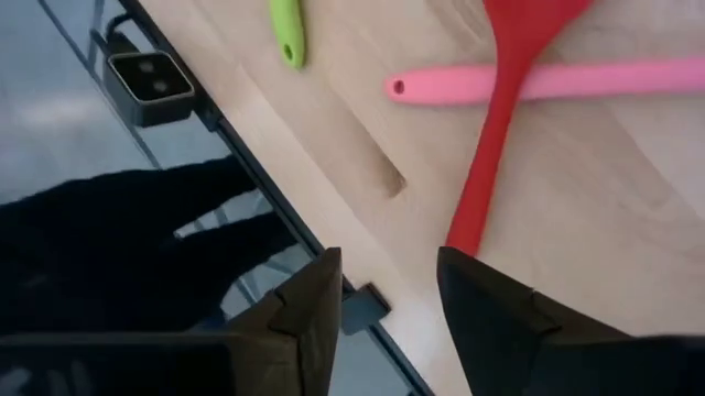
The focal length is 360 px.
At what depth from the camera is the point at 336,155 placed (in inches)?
8.69

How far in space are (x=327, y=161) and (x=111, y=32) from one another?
0.676 feet

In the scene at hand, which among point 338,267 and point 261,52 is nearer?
point 338,267

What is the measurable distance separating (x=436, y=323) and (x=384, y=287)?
40 millimetres

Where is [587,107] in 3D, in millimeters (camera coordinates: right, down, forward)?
(92, -36, 139)

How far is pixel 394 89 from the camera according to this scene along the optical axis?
0.18 m

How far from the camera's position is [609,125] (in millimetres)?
137

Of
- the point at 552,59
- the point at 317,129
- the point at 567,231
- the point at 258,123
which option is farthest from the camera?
the point at 258,123

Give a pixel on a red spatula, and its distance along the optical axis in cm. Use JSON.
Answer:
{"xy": [501, 132], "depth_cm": 14.5}

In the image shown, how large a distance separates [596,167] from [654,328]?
7.7 centimetres

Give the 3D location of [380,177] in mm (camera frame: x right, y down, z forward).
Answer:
(16, -12, 208)

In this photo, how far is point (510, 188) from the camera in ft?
0.55

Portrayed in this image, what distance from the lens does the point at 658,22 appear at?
11.9cm

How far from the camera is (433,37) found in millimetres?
163

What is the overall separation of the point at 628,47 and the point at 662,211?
0.211 feet

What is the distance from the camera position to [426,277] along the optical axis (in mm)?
216

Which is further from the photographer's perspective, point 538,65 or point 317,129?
point 317,129

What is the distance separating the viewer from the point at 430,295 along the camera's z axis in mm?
219

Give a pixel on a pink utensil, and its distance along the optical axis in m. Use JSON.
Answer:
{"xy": [551, 81], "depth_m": 0.139}
